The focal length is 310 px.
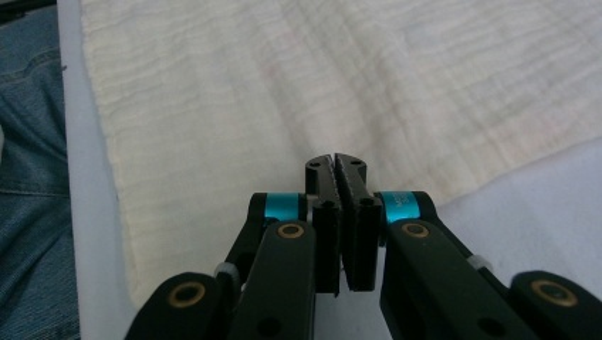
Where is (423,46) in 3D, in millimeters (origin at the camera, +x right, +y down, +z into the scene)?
(56, -56, 139)

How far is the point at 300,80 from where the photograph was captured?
5.37 inches

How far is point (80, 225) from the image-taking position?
11.6 centimetres

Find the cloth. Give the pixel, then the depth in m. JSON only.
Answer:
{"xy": [284, 91], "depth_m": 0.134}

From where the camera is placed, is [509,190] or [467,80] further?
[467,80]

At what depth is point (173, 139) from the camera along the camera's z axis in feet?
0.421

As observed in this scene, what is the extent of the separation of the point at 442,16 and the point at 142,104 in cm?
14.5

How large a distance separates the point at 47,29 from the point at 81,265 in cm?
27.2

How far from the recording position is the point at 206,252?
0.351 ft

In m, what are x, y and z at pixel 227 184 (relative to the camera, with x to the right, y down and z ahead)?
(-0.028, 0.006, 0.118)

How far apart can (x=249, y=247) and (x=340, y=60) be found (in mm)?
99

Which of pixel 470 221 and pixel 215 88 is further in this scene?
pixel 215 88

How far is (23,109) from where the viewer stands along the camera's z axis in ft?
0.815

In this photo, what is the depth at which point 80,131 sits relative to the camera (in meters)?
0.135

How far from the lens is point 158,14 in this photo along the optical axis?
0.533ft

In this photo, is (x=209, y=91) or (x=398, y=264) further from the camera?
(x=209, y=91)

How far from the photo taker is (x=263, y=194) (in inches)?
3.40
